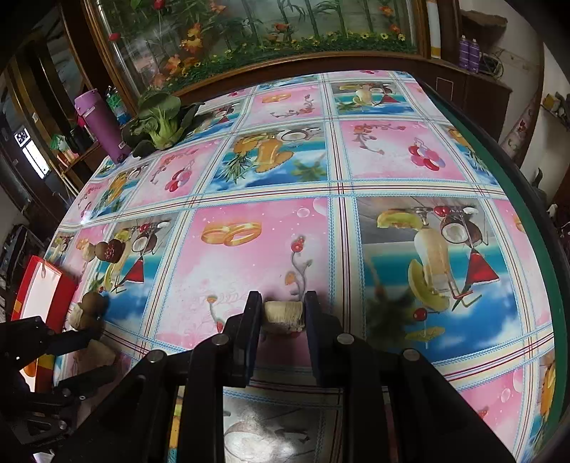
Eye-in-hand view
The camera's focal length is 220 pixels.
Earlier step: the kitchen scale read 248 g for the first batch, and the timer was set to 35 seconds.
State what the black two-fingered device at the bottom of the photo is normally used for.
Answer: Gripping and picking up objects
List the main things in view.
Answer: Black gripper, pale chunk, printed tablecloth, leafy green vegetable, purple bottle-like object, small brown items, second robotic hand
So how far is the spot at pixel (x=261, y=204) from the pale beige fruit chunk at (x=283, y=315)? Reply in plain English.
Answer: The spot at pixel (x=261, y=204) and the pale beige fruit chunk at (x=283, y=315) are 10.4 cm apart.
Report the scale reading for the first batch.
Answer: The scale read 248 g for the first batch.
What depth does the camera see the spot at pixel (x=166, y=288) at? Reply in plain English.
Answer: The spot at pixel (x=166, y=288) is at a depth of 15.6 cm.
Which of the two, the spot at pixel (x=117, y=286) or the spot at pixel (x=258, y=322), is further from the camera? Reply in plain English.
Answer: Between the spot at pixel (x=258, y=322) and the spot at pixel (x=117, y=286), the one that lies farther from the camera is the spot at pixel (x=117, y=286).
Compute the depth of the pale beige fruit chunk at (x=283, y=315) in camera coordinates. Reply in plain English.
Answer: Judging by eye, the pale beige fruit chunk at (x=283, y=315) is 10.8 cm from the camera.
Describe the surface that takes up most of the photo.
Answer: It is a table covered with a glossy pink and blue cloth printed with fruit and drinks.
